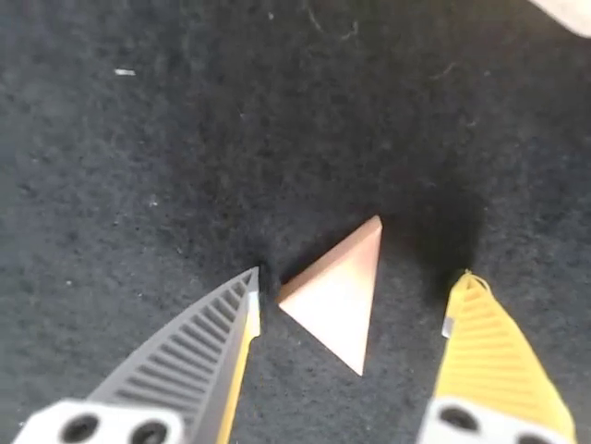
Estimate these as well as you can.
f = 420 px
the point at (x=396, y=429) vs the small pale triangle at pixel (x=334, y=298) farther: point at (x=396, y=429)
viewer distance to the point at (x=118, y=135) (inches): 4.3
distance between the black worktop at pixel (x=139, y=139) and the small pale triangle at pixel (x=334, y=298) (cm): 6.9
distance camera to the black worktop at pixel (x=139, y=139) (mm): 108
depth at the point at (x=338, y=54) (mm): 96
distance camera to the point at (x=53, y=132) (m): 0.109
